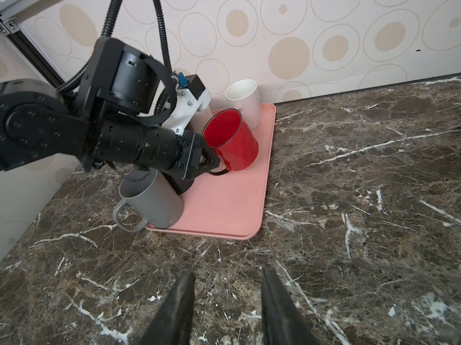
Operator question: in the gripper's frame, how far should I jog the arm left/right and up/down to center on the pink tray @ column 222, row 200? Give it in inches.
0.3 inches left, 7.4 inches down
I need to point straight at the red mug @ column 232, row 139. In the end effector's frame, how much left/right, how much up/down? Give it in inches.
0.5 inches right, 2.0 inches down
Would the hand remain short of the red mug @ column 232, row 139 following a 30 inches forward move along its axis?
no
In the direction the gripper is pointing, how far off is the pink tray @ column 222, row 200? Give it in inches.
11.9 inches
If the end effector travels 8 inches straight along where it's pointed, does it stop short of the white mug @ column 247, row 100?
yes
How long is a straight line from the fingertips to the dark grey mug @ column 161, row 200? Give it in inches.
13.2 inches
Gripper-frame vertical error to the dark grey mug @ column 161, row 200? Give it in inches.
6.4 inches down
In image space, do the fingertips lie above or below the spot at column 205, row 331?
above
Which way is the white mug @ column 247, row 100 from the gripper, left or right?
right
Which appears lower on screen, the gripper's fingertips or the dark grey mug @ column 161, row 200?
the gripper's fingertips
